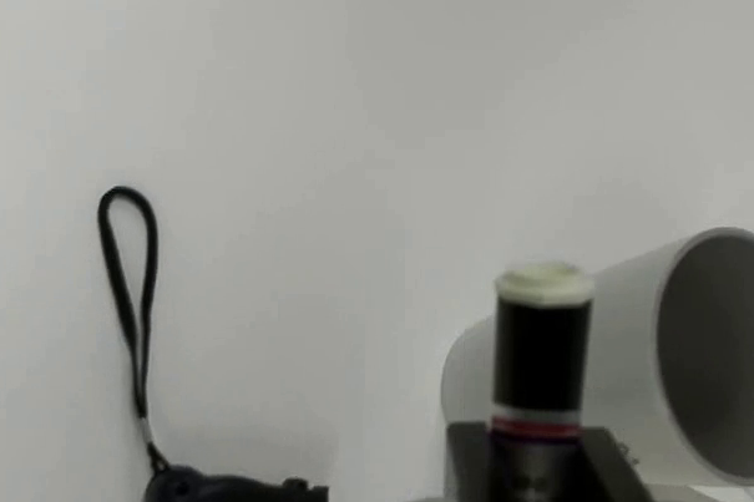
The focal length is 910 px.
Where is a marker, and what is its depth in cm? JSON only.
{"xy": [545, 289], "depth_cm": 15.0}
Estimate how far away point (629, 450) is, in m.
0.31
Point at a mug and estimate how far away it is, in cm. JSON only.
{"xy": [706, 336], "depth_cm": 34.9}
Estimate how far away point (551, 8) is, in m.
0.45
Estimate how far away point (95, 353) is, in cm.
32.3
